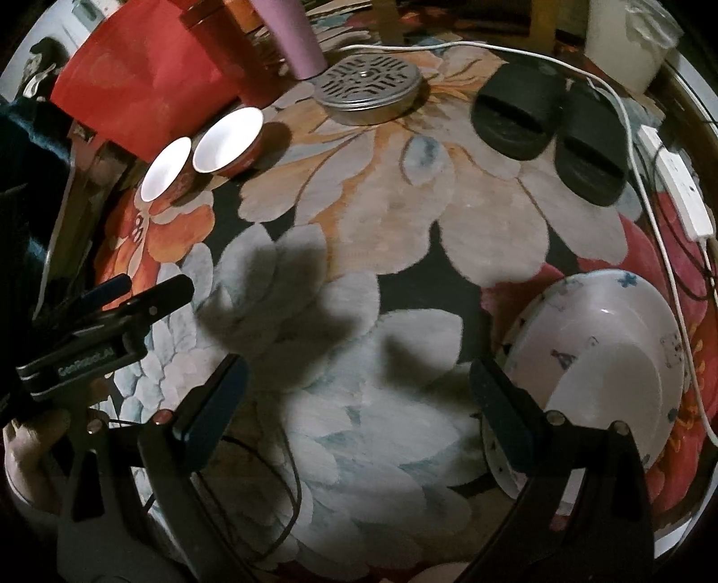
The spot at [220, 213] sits 31.4cm from the camera.
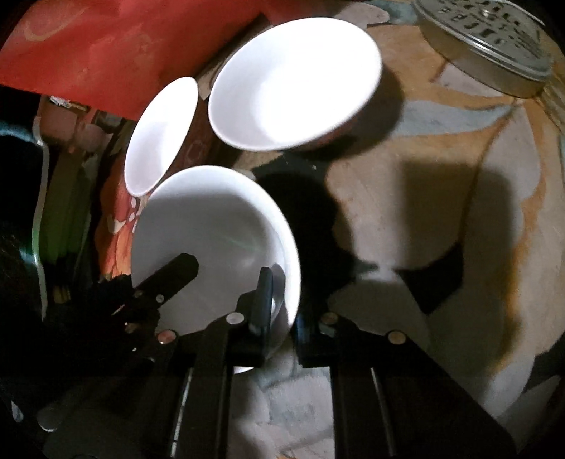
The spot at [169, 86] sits 15.6cm from the camera.
